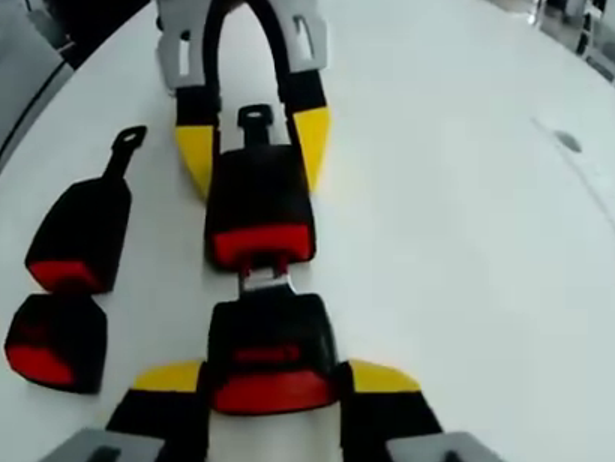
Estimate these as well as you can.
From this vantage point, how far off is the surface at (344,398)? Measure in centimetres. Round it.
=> 9 cm.
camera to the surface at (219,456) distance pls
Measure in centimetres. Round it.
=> 10 cm.
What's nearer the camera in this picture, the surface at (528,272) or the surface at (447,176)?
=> The surface at (528,272).
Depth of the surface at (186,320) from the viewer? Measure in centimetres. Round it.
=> 14 cm.
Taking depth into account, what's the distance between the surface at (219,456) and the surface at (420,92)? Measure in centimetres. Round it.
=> 32 cm.
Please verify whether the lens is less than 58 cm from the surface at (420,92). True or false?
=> True.
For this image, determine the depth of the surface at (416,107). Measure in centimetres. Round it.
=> 26 cm.
